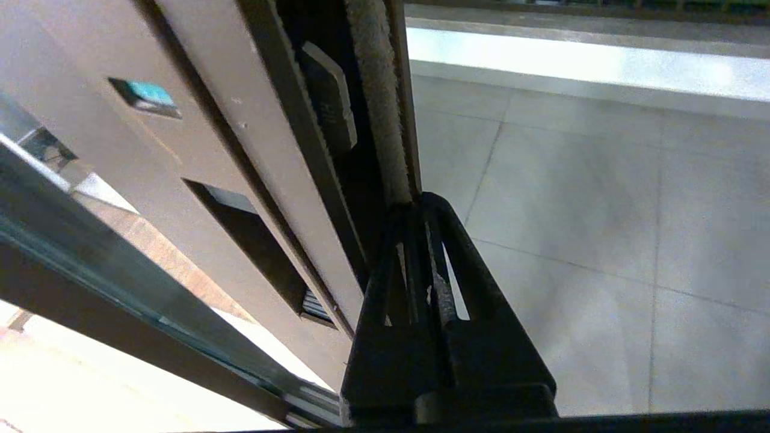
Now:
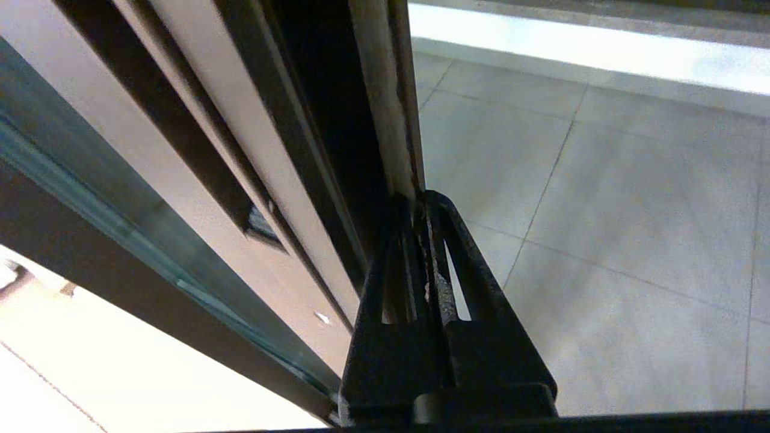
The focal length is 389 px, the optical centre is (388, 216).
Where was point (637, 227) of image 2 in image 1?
[560, 214]
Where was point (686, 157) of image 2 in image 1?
[600, 148]
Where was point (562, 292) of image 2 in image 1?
[497, 279]
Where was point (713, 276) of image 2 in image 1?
[624, 253]
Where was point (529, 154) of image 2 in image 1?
[463, 155]
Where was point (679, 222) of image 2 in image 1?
[595, 207]
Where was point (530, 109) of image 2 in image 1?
[462, 114]
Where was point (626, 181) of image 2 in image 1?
[549, 174]
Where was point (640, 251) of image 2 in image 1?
[563, 236]
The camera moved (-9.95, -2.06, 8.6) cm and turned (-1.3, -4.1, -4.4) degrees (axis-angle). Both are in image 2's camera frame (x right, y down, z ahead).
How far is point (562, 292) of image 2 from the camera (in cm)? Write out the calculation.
Match in image 1: (497, 279)
Lens distortion: small
With the camera's turn undone = (497, 279) rotated by (1.3, 4.1, 4.4) degrees = (522, 281)
Disparity in x = 522 - 562 = -40 px
Pixels from centre = 522 - 388 = 134 px
Depth = (focal length * move right - pixels from centre * move ahead) / disparity = (389 * (-9.95) - 134 * 8.6) / (-40) = (-3870.55 - 1152.4) / (-40) = -5022.95 / (-40) = 125.6 cm
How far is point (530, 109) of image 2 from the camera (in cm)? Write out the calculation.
Match in image 1: (462, 114)
Lens distortion: small
With the camera's turn undone = (462, 114) rotated by (1.3, 4.1, 4.4) degrees = (500, 110)
Disparity in x = 500 - 530 = -30 px
Pixels from centre = 500 - 388 = 112 px
Depth = (focal length * move right - pixels from centre * move ahead) / disparity = (389 * (-9.95) - 112 * 8.6) / (-30) = (-3870.55 - 963.2) / (-30) = -4833.75 / (-30) = 161.1 cm
